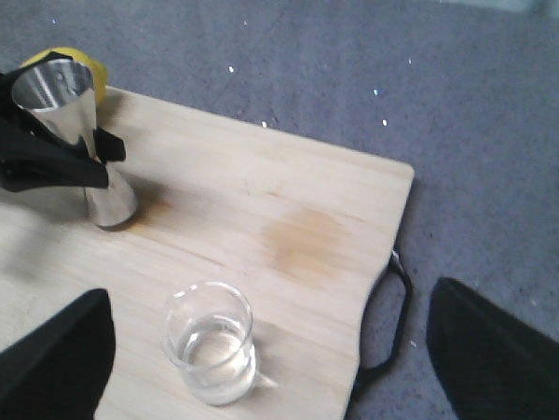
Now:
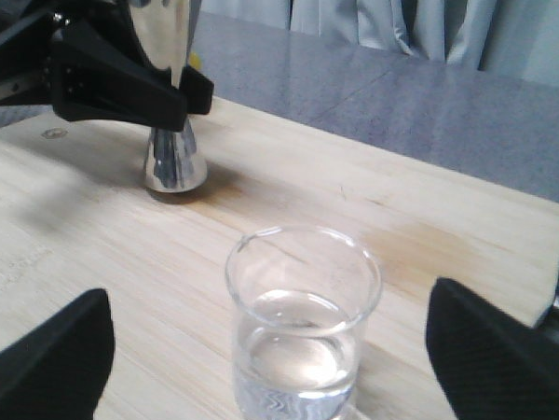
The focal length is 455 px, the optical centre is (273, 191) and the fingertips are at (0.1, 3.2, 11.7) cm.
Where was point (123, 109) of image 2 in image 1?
[55, 177]
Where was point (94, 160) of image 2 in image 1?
[43, 196]
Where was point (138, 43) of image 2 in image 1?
[52, 134]
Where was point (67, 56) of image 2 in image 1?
out of view
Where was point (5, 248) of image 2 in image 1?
[2, 302]
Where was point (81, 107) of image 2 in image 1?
[22, 182]
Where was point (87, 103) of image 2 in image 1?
[25, 178]
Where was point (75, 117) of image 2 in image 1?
[19, 188]
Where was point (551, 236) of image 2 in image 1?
[396, 200]
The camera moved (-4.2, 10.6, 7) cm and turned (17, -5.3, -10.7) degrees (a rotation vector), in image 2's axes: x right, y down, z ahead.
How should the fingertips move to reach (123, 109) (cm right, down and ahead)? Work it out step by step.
Match in image 1: (55, 177)
Lens distortion: small
Without the rotation = (55, 177) rotated by (-17, 5.3, 10.7) degrees = (94, 275)
Disparity in y = 275 − 109 = 166 px
Pixels from centre = 275 − 191 = 84 px
Depth = (focal length × move down − pixels from centre × move ahead) ÷ disparity = (455 × 10.6 − 84 × 7) ÷ 166 = (4823 − 588) ÷ 166 = 4235 ÷ 166 = 25.5 cm
Right of the camera = (x − centre x) × depth ÷ focal length = (123 − 273) × 25.5 ÷ 455 = -8.4 cm
Down from the camera = (y − centre y) × depth ÷ focal length = (109 − 191) × 25.5 ÷ 455 = -4.6 cm
From the fingertips = (right, down, depth) − fingertips = (-8.4, -4.6, 25.5) − (0.1, 3.2, 11.7) = (-8.5, -7.8, 13.8) cm
If I closed now, would that point be between the fingertips? no
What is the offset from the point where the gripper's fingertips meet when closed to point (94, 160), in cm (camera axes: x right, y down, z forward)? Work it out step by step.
Match in image 1: (43, 196)
Lens distortion: small
Without the rotation = (43, 196) rotated by (-17, 5.3, 10.7) degrees = (77, 292)
Disparity in y = 292 − 160 = 132 px
Pixels from centre = 292 − 191 = 101 px
Depth = (focal length × move down − pixels from centre × move ahead) ÷ disparity = (455 × 10.6 − 101 × 7) ÷ 132 = (4823 − 707) ÷ 132 = 4116 ÷ 132 = 31.2 cm
Right of the camera = (x − centre x) × depth ÷ focal length = (94 − 273) × 31.2 ÷ 455 = -12.3 cm
Down from the camera = (y − centre y) × depth ÷ focal length = (160 − 191) × 31.2 ÷ 455 = -2.1 cm
From the fingertips = (right, down, depth) − fingertips = (-12.3, -2.1, 31.2) − (0.1, 3.2, 11.7) = (-12.4, -5.3, 19.5) cm
If I closed now, would that point be between the fingertips? no
